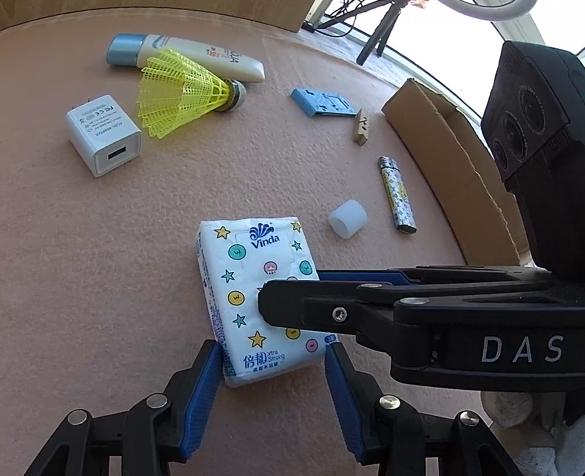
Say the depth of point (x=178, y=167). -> About 16.0 cm from the camera.
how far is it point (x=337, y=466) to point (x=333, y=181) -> It's about 19.7 cm.
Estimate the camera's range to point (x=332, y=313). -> About 9.0 cm from the camera.
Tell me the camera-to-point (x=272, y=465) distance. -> Depth: 10.6 cm.
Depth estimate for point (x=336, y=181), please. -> Its depth is about 21.9 cm.
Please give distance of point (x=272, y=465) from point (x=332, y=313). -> 9.2 cm or so.
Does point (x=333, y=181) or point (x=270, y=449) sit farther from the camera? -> It's point (x=333, y=181).
